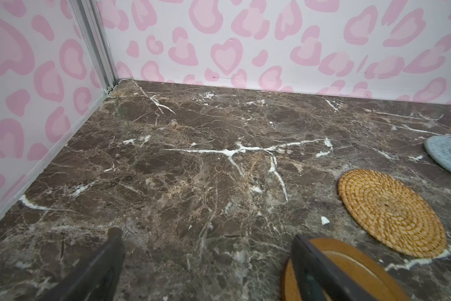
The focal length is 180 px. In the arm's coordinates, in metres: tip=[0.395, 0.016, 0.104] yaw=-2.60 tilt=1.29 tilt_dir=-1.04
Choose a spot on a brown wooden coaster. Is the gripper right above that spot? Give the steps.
Brown wooden coaster: pixel (366, 272)
Going straight down, the gripper lands at: (200, 287)
Offset right in the image ≈ 0.156 m
Offset up in the image ≈ 0.008 m
Image right, in the arm's axes = (cos(yaw), sin(yaw)) = (cos(-2.60), sin(-2.60)) = (-0.857, -0.516)
Image up, in the arm's axes = (-sin(yaw), cos(yaw)) = (0.516, -0.857)
Move = offset right × image right + offset up × image up = 0.156 × (-0.857, -0.516) + 0.008 × (0.516, -0.857) = (-0.130, -0.087) m
New position = tip + move = (0.395, 0.016) + (-0.130, -0.087) = (0.265, -0.071) m
Distance to move = √((-0.130)² + (-0.087)²) = 0.156 m
Lined up (within 0.02 m)? 0.156 ≥ 0.02, so no
